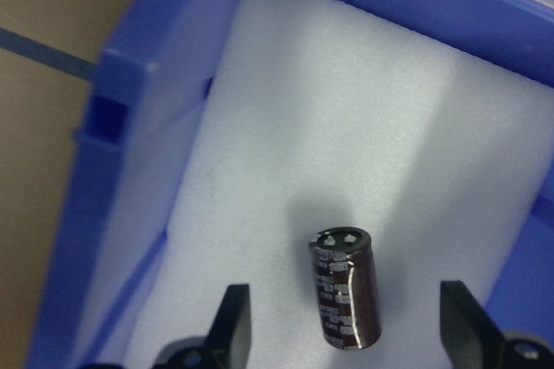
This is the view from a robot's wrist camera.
What's the depth of the capacitor @ (341,250) in this frame? Tell me briefly.
Answer:
Roughly 21.7 centimeters from the viewpoint.
